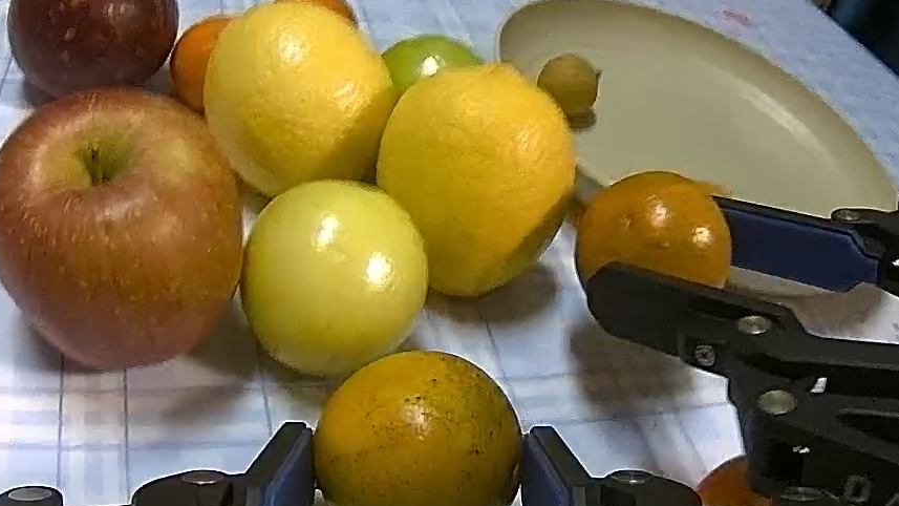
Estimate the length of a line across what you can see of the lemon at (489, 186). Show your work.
Actual size ≈ 5.6 cm
Edges: (432, 77), (530, 262)
Size in the image = √((530 − 432)² + (262 − 77)²) = 209 px
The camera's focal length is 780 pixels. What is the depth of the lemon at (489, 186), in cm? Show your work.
Distance = focal length × actual size / size in the image = 780 × 5.6 / 209 = 20.9 cm
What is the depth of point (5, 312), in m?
0.182
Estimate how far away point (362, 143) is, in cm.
21.3
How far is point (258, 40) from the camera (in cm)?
20.8
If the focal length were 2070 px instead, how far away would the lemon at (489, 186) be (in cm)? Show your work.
Distance = focal length × actual size / size in the image = 2070 × 5.6 / 209 = 55.5 cm
